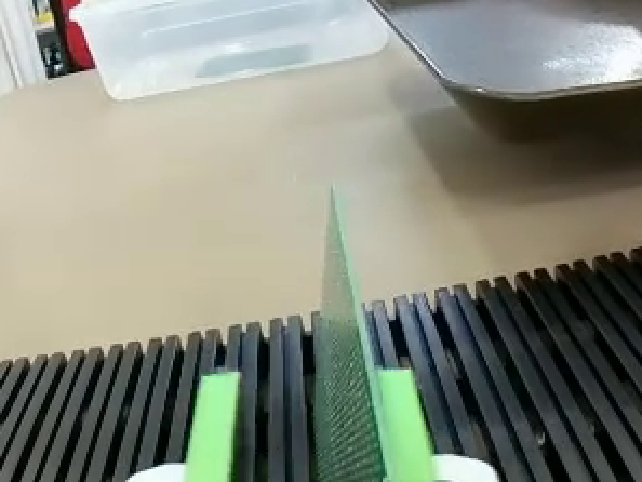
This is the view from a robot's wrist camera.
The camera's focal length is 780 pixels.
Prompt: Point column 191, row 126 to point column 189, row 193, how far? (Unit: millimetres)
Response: approx. 158 mm

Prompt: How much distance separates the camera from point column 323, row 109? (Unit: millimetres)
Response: approx. 618 mm

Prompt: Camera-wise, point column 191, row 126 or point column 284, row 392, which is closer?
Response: point column 284, row 392

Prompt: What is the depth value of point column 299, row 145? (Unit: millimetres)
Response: approx. 546 mm

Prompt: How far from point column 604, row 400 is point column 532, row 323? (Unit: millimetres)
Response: approx. 51 mm

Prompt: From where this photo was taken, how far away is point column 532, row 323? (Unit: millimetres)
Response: approx. 263 mm

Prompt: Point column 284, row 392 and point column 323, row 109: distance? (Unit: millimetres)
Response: approx. 399 mm

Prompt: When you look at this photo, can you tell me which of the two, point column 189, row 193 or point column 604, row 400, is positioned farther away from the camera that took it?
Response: point column 189, row 193

